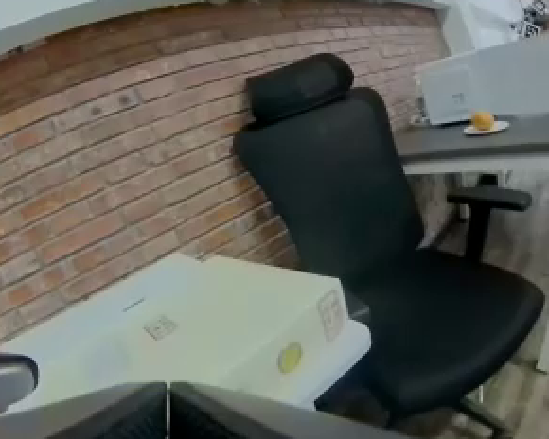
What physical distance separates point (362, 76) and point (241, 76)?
0.70m

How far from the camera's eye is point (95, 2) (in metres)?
0.51

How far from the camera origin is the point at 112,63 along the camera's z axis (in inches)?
25.66

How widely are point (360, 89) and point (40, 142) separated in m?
0.99

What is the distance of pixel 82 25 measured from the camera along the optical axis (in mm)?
590

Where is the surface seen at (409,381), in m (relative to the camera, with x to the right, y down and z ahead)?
(0.293, 0.312, 0.550)

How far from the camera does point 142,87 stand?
27.95 inches

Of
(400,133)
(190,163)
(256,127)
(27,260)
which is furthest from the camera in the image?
(400,133)

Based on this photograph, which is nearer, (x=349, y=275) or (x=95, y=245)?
(x=95, y=245)

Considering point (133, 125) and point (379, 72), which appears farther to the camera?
point (379, 72)

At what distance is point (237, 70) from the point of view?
90.8 centimetres

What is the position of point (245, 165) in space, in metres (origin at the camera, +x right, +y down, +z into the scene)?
(-0.083, -0.162, 0.870)

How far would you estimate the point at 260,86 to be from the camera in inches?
34.44

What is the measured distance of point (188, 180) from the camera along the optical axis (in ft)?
2.62

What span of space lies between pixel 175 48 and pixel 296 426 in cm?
94.7

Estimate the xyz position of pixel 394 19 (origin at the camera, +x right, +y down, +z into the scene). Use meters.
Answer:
(0.788, -1.162, 1.613)

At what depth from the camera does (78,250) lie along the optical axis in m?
0.60

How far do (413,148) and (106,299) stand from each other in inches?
43.64

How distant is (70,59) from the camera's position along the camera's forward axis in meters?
0.58

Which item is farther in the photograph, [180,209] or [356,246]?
[356,246]

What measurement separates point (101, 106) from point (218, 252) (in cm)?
54.4

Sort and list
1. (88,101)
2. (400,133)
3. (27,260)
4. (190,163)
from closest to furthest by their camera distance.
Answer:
(27,260) < (88,101) < (190,163) < (400,133)

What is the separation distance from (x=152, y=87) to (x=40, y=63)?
0.32 meters
